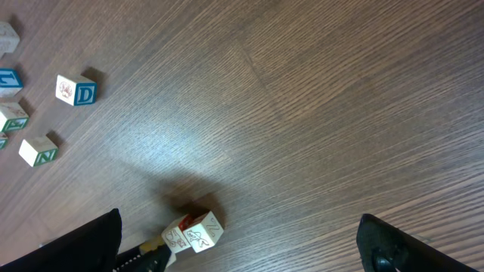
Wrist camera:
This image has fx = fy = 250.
Getting the TCP in line with the pale wooden cube at (x=204, y=231) takes 40 mm left and 140 mm down.
With respect to the fingers, the green-faced cube at (x=39, y=150) is located on the left.
Along the tool axis, the pale wooden cube at (x=204, y=231) sits beyond the tool tip by 132 mm.
